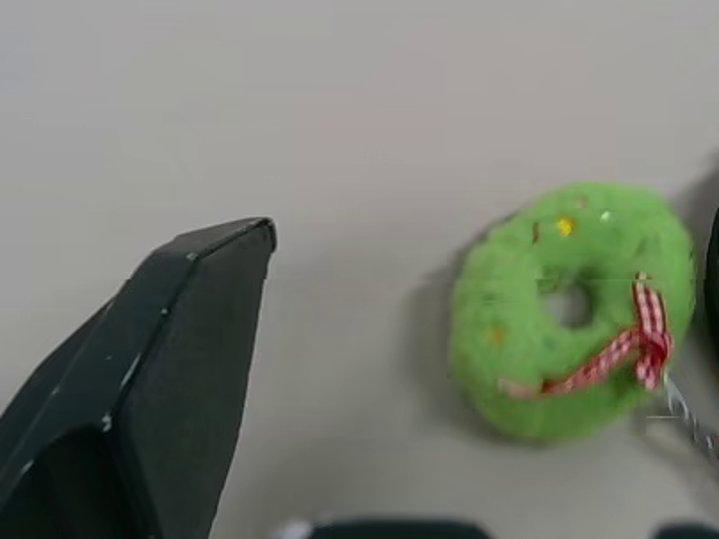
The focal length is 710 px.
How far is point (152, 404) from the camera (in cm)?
6.4
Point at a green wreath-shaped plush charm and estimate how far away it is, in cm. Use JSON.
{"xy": [547, 379], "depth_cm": 16.1}
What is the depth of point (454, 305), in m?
0.18
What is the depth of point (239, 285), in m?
0.09
